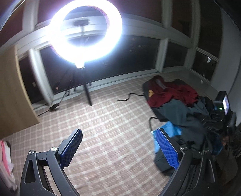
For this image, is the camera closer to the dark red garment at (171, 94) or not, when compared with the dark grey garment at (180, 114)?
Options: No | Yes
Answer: No
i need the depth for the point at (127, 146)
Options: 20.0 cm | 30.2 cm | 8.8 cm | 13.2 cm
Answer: 30.2 cm
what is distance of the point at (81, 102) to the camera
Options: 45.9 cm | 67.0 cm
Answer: 45.9 cm
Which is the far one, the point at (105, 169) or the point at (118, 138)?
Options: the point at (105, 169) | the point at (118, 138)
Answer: the point at (118, 138)
